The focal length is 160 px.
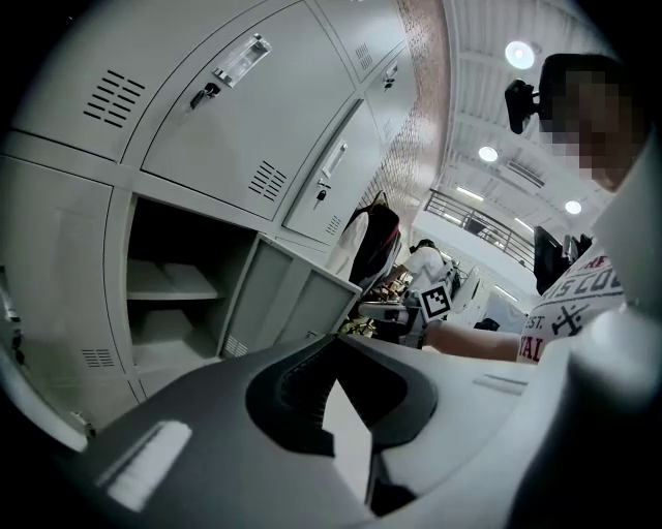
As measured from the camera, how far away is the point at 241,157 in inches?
8.41

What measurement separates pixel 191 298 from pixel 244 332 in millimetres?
167

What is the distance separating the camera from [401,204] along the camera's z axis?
2.535 metres

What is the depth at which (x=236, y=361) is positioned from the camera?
61 mm

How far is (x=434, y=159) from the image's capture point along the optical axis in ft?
9.800

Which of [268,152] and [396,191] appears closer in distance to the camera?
[268,152]

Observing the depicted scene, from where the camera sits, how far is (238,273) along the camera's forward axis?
14.48 inches

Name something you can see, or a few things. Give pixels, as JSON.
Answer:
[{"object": "shelf", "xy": [171, 281]}]

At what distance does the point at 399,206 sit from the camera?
2502 millimetres

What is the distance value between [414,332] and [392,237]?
3.216 feet

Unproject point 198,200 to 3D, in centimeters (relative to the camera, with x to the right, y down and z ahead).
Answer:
(-21.4, -10.0, 19.5)

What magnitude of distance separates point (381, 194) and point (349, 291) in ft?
3.722

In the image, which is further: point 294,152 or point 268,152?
point 294,152

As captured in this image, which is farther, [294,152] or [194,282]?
[194,282]

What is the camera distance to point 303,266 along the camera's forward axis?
32.7 cm

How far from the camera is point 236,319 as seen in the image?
377 mm

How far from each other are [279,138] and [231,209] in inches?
6.42

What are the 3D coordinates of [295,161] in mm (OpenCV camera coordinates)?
(-79, -220, 298)
